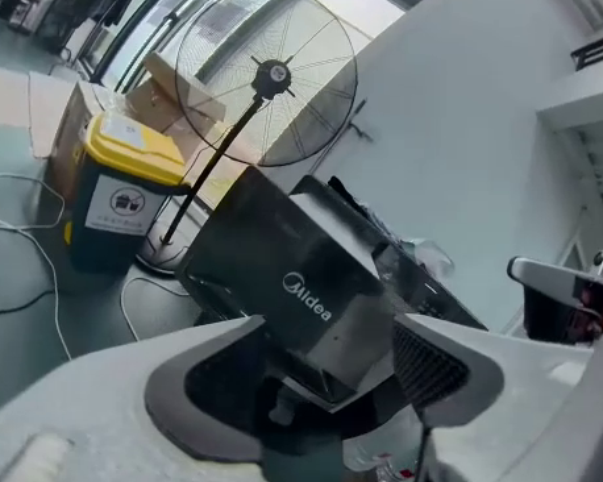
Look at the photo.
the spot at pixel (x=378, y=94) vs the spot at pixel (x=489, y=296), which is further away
spot at pixel (x=489, y=296)
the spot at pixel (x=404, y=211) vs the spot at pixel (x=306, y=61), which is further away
spot at pixel (x=404, y=211)
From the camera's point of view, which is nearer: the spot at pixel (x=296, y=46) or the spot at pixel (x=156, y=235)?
spot at pixel (x=296, y=46)
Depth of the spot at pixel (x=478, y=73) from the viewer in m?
0.696
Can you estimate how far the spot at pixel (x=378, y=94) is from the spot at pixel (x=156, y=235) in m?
1.488
